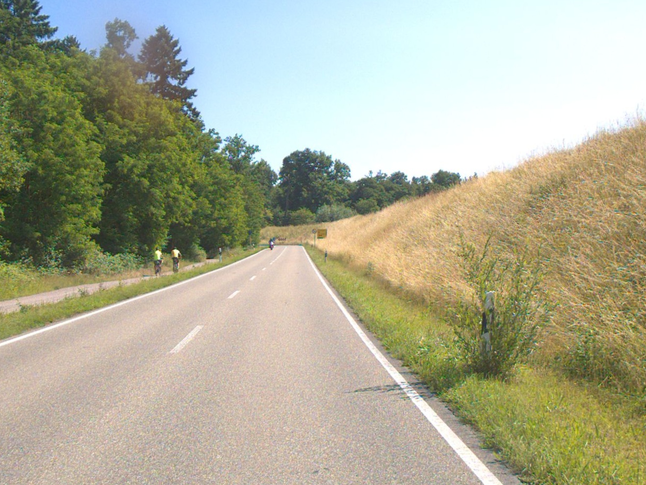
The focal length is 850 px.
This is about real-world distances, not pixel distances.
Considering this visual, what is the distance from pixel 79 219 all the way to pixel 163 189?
1145 cm

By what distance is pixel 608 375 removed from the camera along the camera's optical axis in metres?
9.58

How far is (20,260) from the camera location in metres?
41.1

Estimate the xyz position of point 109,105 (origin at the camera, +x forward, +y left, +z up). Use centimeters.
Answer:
(5174, 1313, 802)

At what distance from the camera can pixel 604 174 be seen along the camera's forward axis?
19.2 m

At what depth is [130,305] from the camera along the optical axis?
68.6 ft

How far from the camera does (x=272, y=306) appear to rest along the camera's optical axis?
824 inches

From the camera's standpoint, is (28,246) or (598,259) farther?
(28,246)

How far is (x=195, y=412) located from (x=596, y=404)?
12.2 feet

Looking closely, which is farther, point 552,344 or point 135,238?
point 135,238

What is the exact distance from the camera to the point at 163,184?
5380 centimetres

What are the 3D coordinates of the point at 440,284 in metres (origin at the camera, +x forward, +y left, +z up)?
(19.12, -2.63, -0.90)

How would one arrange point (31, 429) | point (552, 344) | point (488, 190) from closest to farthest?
point (31, 429), point (552, 344), point (488, 190)

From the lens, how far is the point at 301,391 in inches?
352

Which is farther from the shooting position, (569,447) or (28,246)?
(28,246)

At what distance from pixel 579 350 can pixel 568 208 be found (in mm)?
8820

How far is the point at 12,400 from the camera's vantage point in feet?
27.0

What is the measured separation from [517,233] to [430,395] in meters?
11.2

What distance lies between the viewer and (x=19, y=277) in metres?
34.4

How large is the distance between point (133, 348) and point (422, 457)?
7.03 meters

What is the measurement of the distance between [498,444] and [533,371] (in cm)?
352

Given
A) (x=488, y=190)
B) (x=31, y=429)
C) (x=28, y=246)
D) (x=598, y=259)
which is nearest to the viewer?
(x=31, y=429)

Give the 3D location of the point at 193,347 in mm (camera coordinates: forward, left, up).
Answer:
(12542, 1923, -1488)
